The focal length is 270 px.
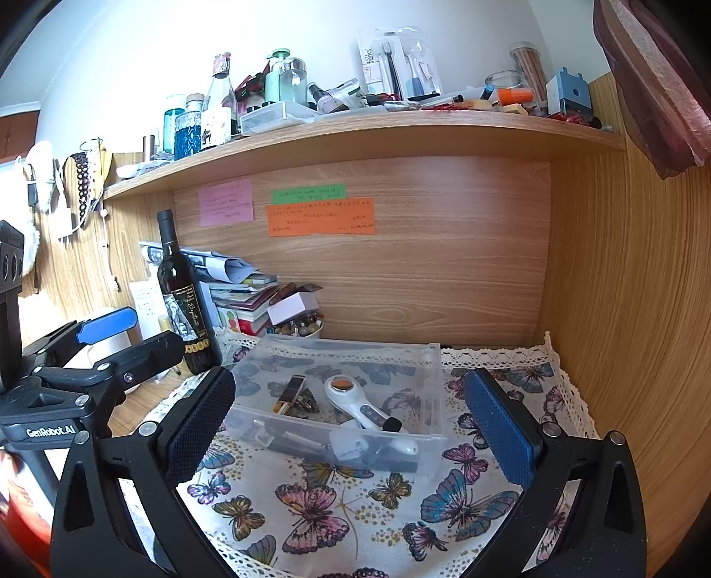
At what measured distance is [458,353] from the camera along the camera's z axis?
412 mm

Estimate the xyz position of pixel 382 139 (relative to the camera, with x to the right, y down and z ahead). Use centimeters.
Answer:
(3.7, -16.7, 26.1)

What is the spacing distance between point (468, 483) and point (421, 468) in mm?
55

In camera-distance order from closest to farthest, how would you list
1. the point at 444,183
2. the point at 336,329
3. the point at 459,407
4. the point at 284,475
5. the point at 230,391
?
the point at 230,391, the point at 284,475, the point at 459,407, the point at 444,183, the point at 336,329

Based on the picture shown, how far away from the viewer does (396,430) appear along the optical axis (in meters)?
0.266

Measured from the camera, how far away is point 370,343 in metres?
0.367

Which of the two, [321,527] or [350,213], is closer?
[321,527]

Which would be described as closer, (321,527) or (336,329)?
(321,527)

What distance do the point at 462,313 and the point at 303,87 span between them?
457 mm

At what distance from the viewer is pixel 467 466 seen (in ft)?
0.768

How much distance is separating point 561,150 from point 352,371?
0.438m

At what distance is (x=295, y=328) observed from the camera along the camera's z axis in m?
0.461

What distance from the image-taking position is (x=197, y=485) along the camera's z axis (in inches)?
8.43

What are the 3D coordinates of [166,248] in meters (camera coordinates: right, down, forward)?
(-0.293, -0.075, 0.368)

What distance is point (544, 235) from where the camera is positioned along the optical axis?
37.6 centimetres

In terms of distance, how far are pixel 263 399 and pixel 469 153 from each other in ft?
1.557

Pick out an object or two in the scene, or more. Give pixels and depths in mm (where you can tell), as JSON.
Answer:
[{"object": "clear plastic bin", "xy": [433, 383]}, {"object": "butterfly tablecloth", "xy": [338, 511], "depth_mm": 202}, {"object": "dark wine bottle", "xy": [185, 303], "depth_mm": 384}, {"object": "orange disc", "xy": [341, 384], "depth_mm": 337}]

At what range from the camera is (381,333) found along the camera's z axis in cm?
52.1
